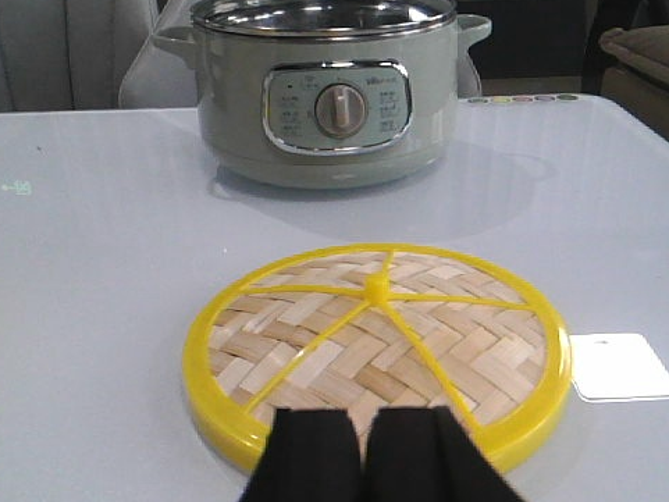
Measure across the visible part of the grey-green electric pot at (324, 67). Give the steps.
Real size ~ 24.2 cm
Edge pixels: (190, 27), (452, 126)
Size in the image = sqrt((452 - 190)**2 + (126 - 27)**2) = 280 px
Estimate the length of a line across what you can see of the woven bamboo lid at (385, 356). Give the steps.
Real size ~ 21.1 cm
Edge pixels: (184, 355), (569, 358)
Size in the image = sqrt((569 - 184)**2 + (358 - 355)**2) = 385 px
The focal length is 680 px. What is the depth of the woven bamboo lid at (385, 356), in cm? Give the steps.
Distance from the camera = focal length * real size / size in the image = 680 * 21.1 / 385 = 37.3 cm
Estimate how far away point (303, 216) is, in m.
0.578
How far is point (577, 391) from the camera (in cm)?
37.9
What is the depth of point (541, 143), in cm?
72.1
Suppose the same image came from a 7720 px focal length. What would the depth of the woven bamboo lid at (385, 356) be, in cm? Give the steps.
Distance from the camera = focal length * real size / size in the image = 7720 * 21.1 / 385 = 423.1 cm
